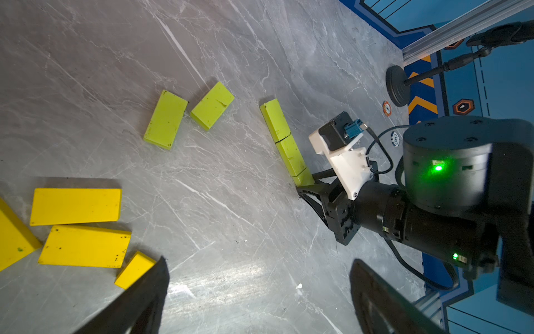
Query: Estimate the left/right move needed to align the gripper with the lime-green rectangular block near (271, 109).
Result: Right: 17 millimetres.
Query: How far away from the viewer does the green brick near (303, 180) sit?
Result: 315 millimetres.
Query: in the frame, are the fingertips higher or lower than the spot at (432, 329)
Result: Higher.
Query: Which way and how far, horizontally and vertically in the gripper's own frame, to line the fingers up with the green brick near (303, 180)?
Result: Right: 71 millimetres, down: 76 millimetres.
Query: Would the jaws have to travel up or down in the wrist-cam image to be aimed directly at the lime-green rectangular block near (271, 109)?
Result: Up.
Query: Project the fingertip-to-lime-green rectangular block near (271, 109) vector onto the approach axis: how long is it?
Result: 239 millimetres.
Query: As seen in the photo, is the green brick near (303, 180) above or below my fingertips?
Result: Above.
